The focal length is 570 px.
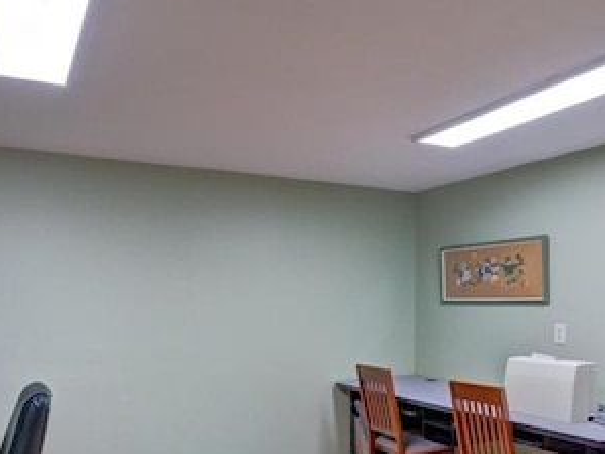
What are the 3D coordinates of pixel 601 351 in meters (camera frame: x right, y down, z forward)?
(1.68, 0.71, 3.18)

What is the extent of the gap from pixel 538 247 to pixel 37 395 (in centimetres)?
299

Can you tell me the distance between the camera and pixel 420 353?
449 centimetres

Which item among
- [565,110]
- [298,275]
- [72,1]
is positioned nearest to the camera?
[72,1]

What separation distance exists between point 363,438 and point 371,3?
10.5 feet

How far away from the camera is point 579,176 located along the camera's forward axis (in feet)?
11.3

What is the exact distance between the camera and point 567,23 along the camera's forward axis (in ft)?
6.33

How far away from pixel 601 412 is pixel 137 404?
8.85 ft

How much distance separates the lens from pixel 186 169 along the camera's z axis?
3792 mm

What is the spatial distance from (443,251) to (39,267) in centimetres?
283

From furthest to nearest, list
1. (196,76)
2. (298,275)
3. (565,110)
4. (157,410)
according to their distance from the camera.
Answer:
(298,275) → (157,410) → (565,110) → (196,76)

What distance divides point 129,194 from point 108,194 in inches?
4.9

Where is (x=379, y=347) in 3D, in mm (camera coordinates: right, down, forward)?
(603, 966, 4408)

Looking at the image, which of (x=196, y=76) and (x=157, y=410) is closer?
(x=196, y=76)

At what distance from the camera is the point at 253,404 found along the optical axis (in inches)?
150

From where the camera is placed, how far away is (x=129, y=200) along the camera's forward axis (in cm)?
358

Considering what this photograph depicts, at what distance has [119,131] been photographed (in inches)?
117

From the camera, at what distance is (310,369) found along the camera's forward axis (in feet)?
13.3

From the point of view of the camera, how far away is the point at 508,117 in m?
2.83

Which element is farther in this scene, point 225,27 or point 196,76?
point 196,76

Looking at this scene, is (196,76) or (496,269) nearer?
(196,76)

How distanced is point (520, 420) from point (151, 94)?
2.36m

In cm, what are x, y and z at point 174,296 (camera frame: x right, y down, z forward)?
(-85, 47, 364)
